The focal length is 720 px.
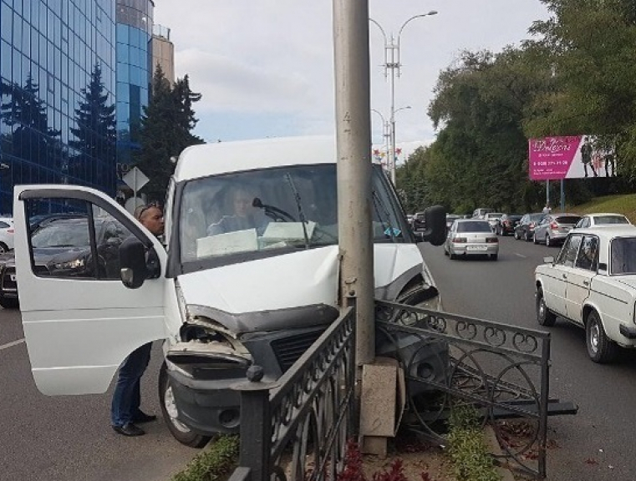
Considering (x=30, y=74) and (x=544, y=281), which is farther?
(x=30, y=74)

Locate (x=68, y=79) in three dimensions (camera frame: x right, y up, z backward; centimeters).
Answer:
(-1508, 971, -4333)

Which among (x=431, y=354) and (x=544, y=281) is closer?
(x=431, y=354)

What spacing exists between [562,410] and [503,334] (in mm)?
1115

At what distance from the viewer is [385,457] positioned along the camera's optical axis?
498 cm

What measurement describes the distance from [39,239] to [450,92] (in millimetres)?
57807

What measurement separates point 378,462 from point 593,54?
25660 mm

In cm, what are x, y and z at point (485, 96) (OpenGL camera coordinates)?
(1349, 1164, -5867)

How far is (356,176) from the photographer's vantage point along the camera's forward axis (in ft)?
17.4

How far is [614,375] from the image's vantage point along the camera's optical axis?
7.93 meters

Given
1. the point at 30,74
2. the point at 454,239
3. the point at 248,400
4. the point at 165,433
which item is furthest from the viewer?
the point at 30,74

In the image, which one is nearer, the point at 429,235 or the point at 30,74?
the point at 429,235

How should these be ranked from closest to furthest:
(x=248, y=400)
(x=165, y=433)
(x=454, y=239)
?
(x=248, y=400), (x=165, y=433), (x=454, y=239)

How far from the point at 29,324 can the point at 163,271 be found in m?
1.05

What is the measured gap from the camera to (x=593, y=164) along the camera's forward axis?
1822 inches

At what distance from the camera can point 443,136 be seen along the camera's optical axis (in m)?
70.2

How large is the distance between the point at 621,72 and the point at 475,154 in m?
42.9

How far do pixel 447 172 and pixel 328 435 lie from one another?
73513 mm

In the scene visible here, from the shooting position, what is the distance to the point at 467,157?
68.9 metres

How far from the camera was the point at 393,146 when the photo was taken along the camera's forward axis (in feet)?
170

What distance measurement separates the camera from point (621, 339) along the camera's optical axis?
7681 millimetres

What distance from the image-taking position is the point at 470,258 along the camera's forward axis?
27243 millimetres

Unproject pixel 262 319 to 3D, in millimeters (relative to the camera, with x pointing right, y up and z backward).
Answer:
(-357, -503, -4588)
